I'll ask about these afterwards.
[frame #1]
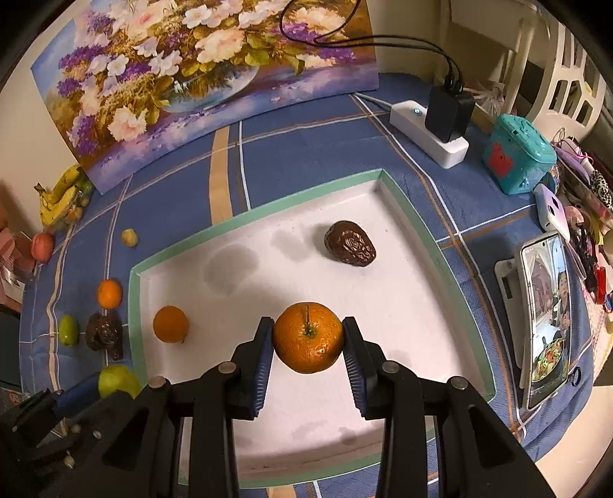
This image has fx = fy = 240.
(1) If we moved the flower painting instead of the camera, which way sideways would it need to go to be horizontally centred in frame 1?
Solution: Right
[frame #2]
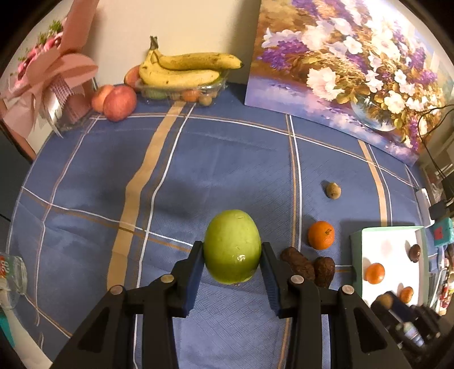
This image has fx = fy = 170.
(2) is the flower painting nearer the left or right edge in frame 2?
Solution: Right
